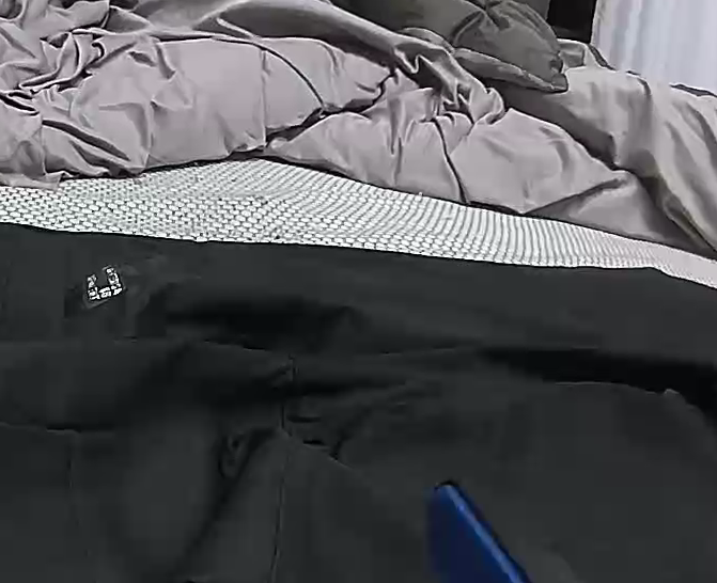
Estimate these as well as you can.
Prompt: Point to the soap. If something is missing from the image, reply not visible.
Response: not visible

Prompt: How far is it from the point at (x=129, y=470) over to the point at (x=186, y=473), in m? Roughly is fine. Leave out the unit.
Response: 0.02

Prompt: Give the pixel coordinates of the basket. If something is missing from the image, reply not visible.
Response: not visible

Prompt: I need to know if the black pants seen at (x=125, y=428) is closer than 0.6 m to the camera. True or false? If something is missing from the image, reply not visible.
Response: True.

